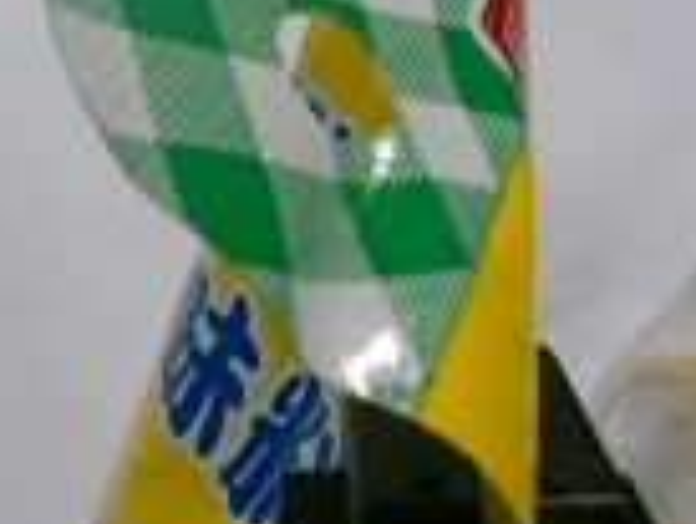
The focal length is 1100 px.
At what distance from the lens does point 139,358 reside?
0.287 m

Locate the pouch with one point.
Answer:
(373,373)

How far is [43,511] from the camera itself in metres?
0.251

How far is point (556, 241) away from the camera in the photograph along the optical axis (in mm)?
362

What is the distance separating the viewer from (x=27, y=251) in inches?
11.68

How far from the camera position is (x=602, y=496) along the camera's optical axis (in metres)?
0.084

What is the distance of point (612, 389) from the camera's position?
315 mm

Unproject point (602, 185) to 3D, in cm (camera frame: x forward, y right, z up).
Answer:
(38.5, 8.7, 2.5)

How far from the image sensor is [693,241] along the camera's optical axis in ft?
1.253

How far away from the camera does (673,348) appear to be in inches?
11.10

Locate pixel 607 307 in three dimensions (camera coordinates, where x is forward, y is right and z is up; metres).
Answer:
(0.350, 0.082, -0.015)
